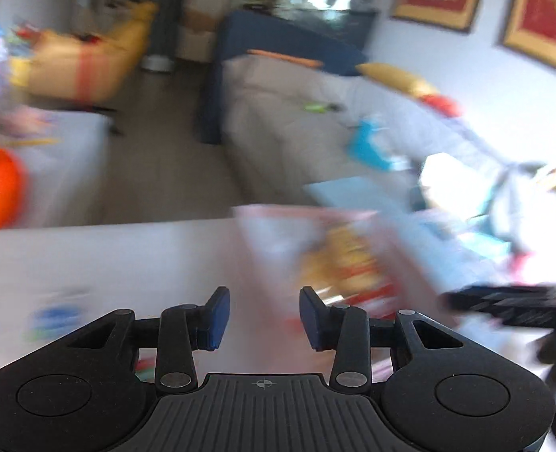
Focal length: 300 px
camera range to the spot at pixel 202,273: 0.3 m
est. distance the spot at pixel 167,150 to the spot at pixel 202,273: 1.5 m
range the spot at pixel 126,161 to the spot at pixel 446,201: 1.5 m
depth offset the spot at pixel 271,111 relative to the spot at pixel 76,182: 0.7 m
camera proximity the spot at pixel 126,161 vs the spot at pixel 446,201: the spot at pixel 446,201
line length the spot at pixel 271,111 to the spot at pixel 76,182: 0.9 m
